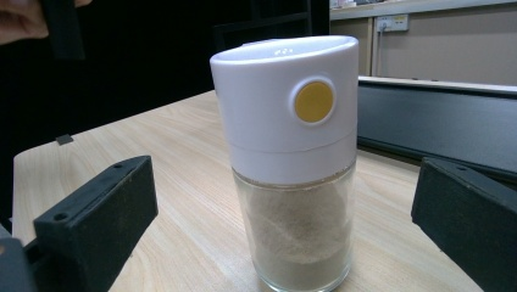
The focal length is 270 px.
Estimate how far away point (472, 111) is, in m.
0.313
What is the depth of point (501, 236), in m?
0.063
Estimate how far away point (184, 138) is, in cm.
36.0
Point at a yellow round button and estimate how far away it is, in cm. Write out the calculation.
Position in the image: (315, 97)
Endpoints: (299, 117), (328, 88)
Size in the image = sqrt((328 - 299)^2 + (117 - 88)^2) = 41 px
Physical size ≈ 1.3 cm
Depth = focal length * physical size / size in the image = 270 * 1.3 / 41 = 8.6 cm
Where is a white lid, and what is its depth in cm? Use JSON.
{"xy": [285, 79], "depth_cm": 8.1}
